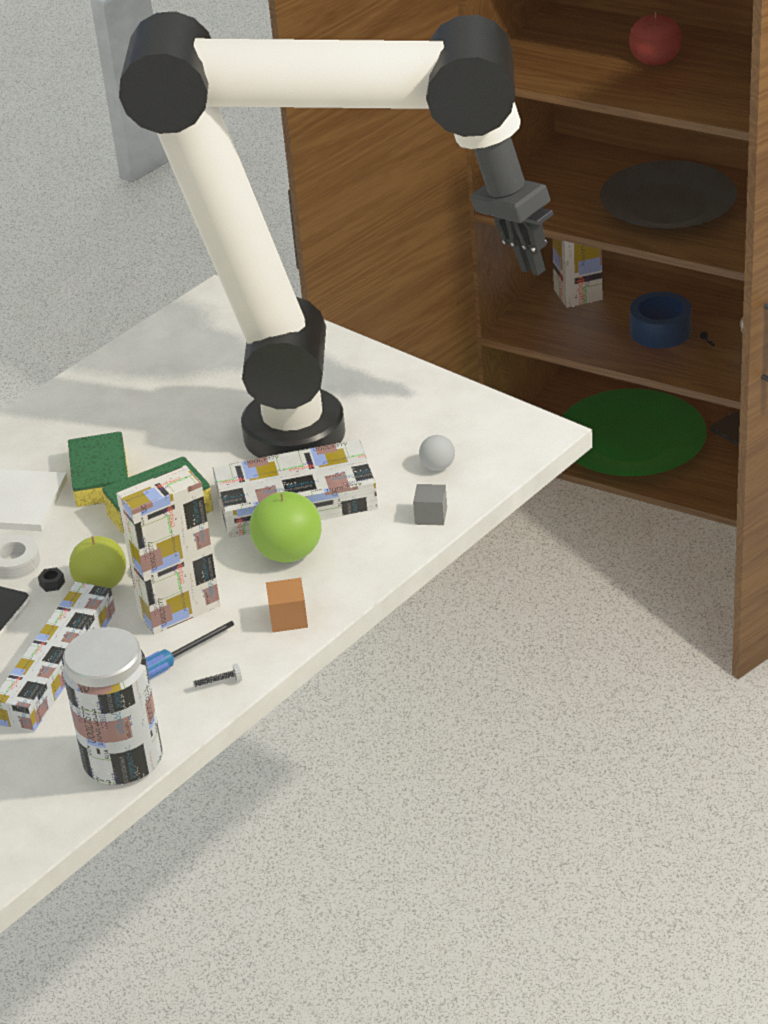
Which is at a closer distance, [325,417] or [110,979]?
[325,417]

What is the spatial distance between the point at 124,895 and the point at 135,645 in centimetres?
109.6

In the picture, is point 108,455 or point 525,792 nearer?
point 108,455

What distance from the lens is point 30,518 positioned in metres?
2.582

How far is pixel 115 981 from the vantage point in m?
3.051

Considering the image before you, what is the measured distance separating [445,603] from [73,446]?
3.660 ft

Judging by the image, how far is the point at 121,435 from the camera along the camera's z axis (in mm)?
2667

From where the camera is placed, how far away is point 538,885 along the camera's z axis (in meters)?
3.134

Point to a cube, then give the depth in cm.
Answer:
(286,605), 238.3 cm

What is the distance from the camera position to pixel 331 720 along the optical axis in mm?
3436

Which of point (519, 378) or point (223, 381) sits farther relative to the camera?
point (519, 378)

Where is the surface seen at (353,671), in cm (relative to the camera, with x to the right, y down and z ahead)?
(-4.9, 25.5, 352.2)

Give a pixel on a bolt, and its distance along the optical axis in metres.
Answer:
(220,676), 2.334 metres

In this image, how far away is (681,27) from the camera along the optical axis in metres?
3.574

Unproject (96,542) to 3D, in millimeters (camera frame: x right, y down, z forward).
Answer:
(-321, 34, 2457)

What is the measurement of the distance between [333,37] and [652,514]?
1.039m

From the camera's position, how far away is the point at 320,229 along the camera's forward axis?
3.384 m

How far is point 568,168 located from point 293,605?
5.143ft

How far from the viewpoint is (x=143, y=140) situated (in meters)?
4.820
